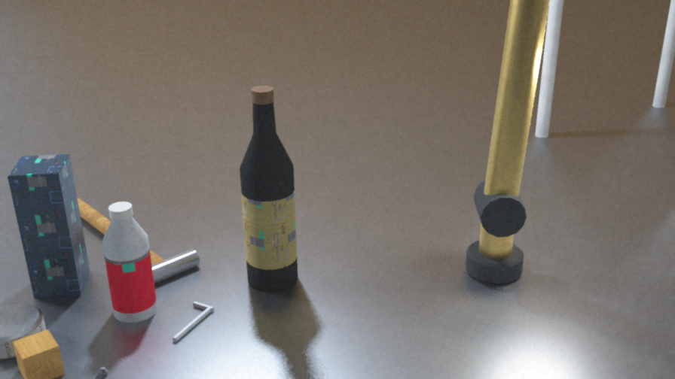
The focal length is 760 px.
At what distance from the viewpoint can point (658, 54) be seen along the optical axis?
226.2cm

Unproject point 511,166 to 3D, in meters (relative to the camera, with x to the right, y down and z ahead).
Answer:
(0.244, -0.032, 1.061)

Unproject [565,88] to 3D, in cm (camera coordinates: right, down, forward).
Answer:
(59.6, -26.5, 197.7)

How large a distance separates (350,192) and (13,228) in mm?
598

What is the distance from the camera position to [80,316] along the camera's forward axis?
41.94 inches

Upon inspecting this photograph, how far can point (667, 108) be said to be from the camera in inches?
71.85

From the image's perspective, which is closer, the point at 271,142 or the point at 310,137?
the point at 271,142

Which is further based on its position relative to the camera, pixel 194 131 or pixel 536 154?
pixel 194 131

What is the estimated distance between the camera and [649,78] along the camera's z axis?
80.54 inches

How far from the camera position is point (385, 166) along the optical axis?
1.529 meters

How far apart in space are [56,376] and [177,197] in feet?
1.695

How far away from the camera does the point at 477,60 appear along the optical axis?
2.225m

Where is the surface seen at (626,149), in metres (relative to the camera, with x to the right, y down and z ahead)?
(0.610, -0.085, 1.597)

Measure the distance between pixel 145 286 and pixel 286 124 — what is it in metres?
0.786

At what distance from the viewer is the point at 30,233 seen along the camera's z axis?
1061mm

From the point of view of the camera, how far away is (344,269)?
1171 millimetres

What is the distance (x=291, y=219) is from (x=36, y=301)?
0.391 metres

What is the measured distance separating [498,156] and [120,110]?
3.633ft

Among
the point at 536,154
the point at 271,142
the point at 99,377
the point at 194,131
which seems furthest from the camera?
the point at 194,131

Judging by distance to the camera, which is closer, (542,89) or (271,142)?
(271,142)

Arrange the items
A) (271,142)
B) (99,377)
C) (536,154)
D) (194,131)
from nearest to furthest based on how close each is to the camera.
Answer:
(99,377) < (271,142) < (536,154) < (194,131)

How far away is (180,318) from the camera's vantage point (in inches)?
41.64

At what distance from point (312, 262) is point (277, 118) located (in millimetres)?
672
